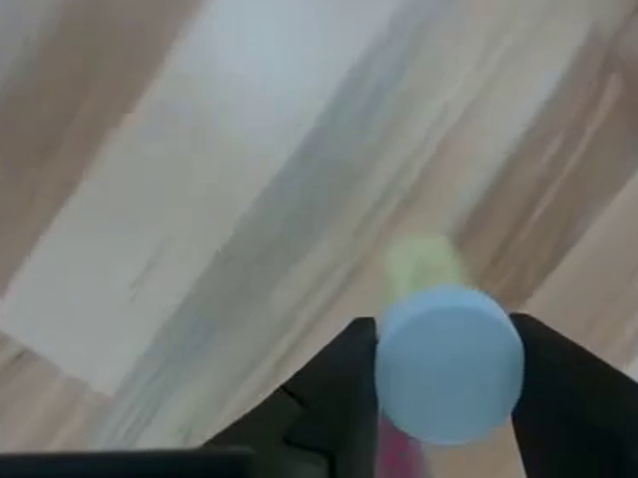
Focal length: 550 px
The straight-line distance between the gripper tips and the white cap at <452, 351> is 1.9cm.
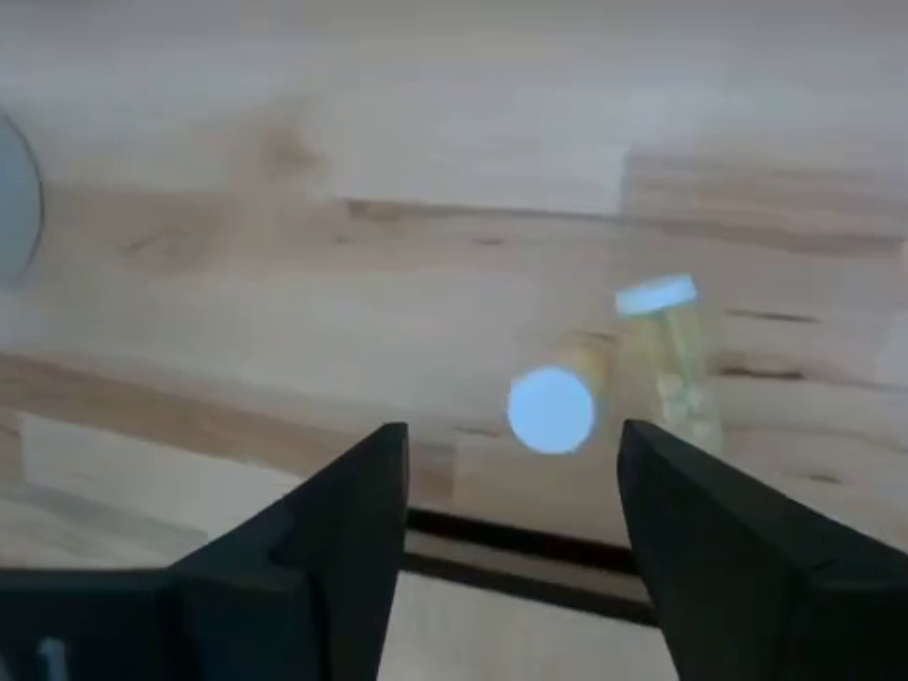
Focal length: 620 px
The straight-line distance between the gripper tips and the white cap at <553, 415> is 7.9cm.
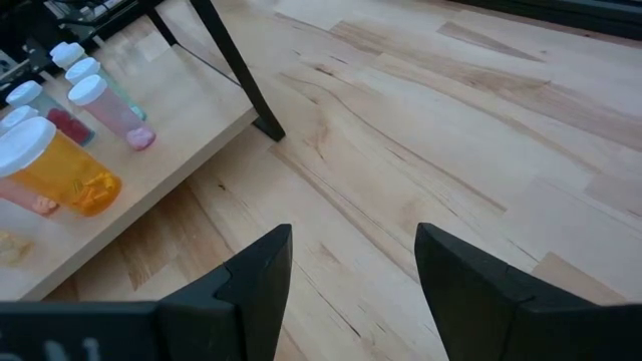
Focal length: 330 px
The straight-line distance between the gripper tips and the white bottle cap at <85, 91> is 23.7cm.
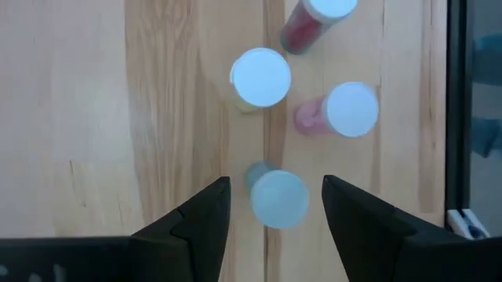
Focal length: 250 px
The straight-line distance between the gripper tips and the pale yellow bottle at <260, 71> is 5.1cm.
